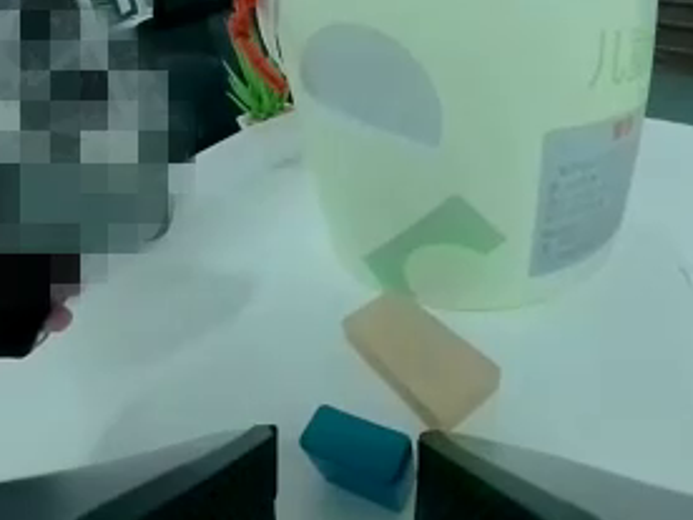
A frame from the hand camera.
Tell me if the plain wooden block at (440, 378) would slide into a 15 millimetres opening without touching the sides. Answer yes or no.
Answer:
No.
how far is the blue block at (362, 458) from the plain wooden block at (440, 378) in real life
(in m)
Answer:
About 0.044 metres apart.
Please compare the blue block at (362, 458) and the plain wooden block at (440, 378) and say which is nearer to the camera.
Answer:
That's the blue block.
